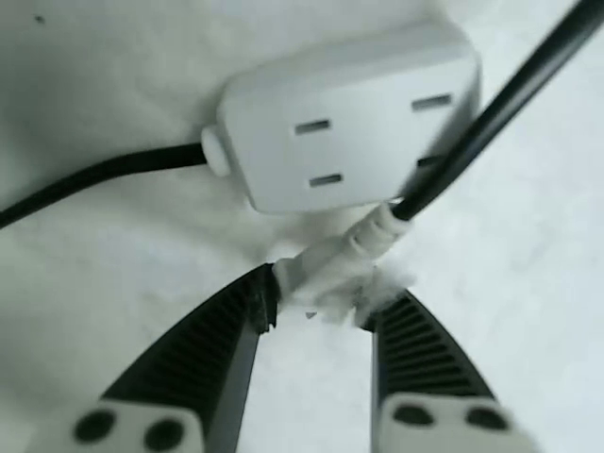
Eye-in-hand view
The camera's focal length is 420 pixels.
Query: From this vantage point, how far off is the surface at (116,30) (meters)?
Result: Approx. 0.091 m.
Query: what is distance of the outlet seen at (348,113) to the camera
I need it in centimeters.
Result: Approx. 7.8 cm.
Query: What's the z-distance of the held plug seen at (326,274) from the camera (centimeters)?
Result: Approx. 10.9 cm.
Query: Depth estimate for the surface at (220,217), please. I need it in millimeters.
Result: Approx. 118 mm.
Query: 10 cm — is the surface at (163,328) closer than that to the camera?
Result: No.
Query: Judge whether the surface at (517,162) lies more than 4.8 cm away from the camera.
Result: Yes.
